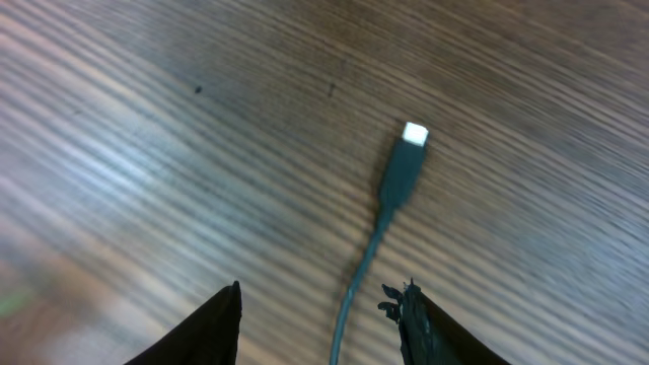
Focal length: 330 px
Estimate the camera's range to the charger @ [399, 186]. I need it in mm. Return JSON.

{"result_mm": 126}

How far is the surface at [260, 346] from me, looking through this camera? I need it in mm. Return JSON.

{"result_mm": 160}

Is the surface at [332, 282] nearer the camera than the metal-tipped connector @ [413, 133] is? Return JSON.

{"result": false}

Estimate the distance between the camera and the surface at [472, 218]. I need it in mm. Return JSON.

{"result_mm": 126}

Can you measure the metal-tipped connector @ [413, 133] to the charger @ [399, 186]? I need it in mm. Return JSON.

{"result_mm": 21}

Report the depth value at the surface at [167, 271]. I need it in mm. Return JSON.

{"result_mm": 161}

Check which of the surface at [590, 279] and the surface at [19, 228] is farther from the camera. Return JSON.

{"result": "surface at [19, 228]"}

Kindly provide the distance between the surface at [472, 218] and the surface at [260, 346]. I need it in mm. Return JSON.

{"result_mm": 115}

